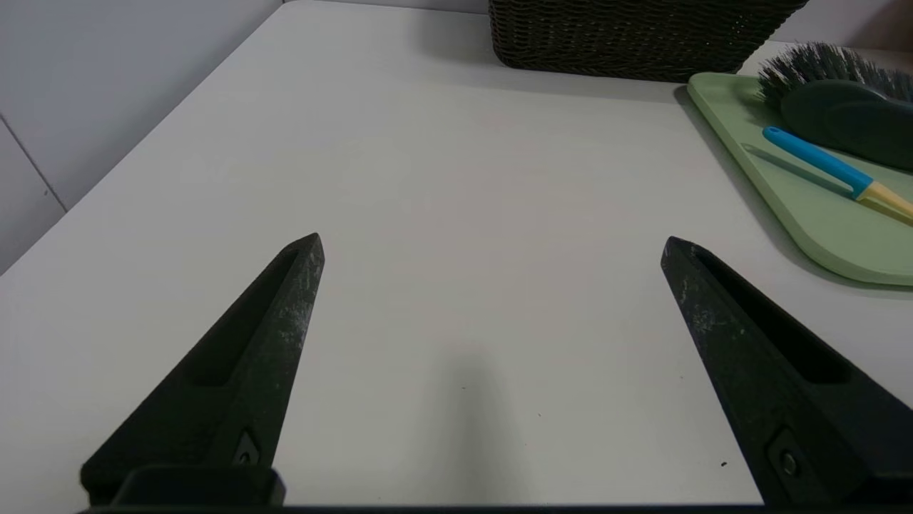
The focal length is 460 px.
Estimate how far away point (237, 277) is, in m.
0.229
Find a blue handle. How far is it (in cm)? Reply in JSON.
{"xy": [778, 136], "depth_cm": 33.4}
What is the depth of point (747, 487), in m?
0.173
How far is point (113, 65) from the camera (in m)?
0.296
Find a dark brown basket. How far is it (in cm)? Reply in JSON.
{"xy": [651, 40], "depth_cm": 40.9}
